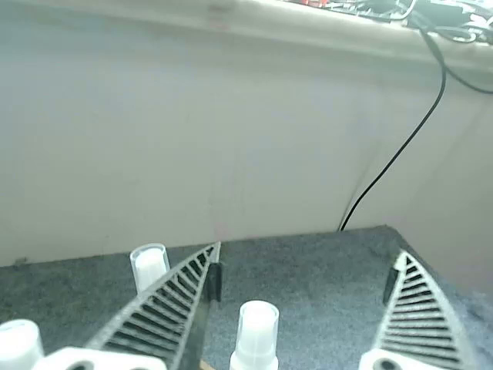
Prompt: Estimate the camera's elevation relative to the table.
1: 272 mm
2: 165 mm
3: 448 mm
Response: 1

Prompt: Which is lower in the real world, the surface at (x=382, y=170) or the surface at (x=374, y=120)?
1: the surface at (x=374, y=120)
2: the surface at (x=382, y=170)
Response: 2

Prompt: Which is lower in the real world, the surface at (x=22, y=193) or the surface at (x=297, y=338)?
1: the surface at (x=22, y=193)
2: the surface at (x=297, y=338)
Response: 2

